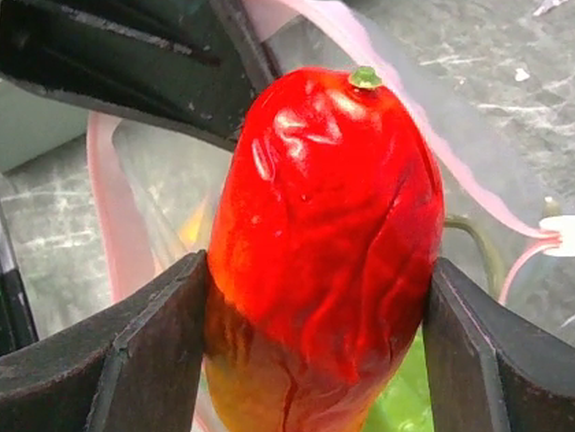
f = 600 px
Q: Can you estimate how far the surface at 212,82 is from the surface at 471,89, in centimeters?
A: 36.3 centimeters.
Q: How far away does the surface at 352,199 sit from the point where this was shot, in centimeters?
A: 11.6 centimeters.
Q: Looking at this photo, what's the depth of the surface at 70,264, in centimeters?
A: 49.5 centimeters.
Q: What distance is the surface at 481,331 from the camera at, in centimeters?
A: 9.3 centimeters.
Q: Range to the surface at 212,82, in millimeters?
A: 158 millimeters.
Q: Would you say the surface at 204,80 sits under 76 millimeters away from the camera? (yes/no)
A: No.
